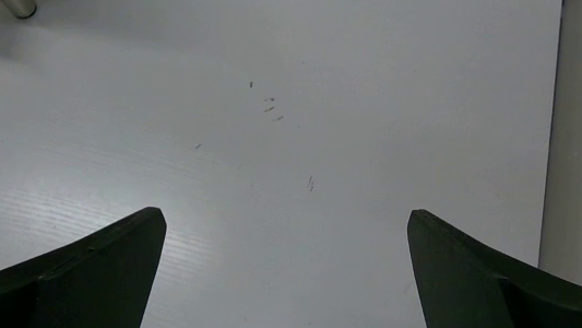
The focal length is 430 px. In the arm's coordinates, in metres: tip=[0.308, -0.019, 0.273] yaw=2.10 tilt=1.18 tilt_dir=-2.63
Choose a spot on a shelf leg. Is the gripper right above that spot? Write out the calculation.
Shelf leg: pixel (19, 1)
Spot straight below the gripper: (280, 270)
Offset right in the image ≈ -0.277 m
Offset up in the image ≈ 0.265 m
Image right, in the arm's axes = (cos(yaw), sin(yaw)) = (cos(2.10), sin(2.10)) = (-0.505, 0.863)
Image up, in the arm's axes = (-sin(yaw), cos(yaw)) = (-0.863, -0.505)
Move = offset right · image right + offset up · image up = -0.277 · (-0.505, 0.863) + 0.265 · (-0.863, -0.505) = (-0.089, -0.373) m
Target = tip + move = (0.308, -0.019) + (-0.089, -0.373) = (0.219, -0.392) m
Length of the move = √((-0.089)² + (-0.373)²) = 0.383 m
Lined up (within 0.02 m)? 0.383 ≥ 0.02, so no
